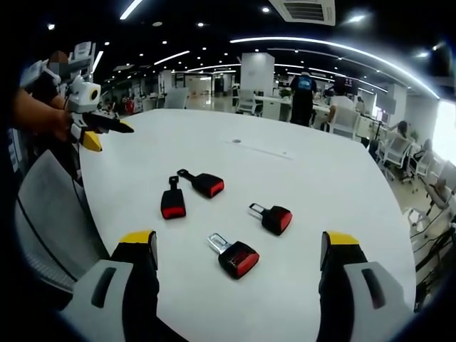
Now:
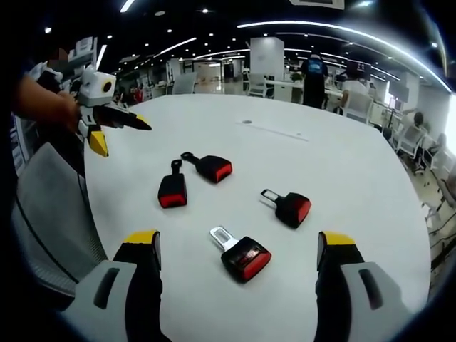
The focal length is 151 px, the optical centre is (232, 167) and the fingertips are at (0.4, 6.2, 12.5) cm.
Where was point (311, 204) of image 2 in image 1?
[292, 215]
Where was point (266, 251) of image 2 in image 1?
[255, 252]
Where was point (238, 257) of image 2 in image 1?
[233, 257]
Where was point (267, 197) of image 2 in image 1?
[254, 209]
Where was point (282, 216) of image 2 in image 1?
[267, 225]
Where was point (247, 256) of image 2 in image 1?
[240, 256]
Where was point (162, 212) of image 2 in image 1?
[164, 223]
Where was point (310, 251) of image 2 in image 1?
[292, 253]
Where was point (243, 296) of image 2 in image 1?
[236, 291]
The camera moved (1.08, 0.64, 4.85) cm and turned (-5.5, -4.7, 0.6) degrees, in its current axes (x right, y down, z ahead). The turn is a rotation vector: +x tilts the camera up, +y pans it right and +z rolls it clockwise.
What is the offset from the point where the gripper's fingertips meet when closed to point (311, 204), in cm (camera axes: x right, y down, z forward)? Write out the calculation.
In image 1: (292, 215)
Lens distortion: too large to triangulate
Estimated depth ≈ 22.8 cm
Right of the camera ≈ 13.5 cm
Down from the camera ≈ 6.3 cm
Offset = (right, down, depth) - fingertips = (13.5, 6.3, 22.8) - (0.4, 6.2, 12.5) = (13.1, 0.1, 10.3) cm
Between the fingers? no
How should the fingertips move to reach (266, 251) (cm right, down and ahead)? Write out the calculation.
In image 1: (255, 252)
Lens distortion: too large to triangulate
Estimated depth ≈ 16.5 cm
Right of the camera ≈ 4.2 cm
Down from the camera ≈ 10.4 cm
Offset = (right, down, depth) - fingertips = (4.2, 10.4, 16.5) - (0.4, 6.2, 12.5) = (3.8, 4.2, 4.0) cm
Between the fingers? no
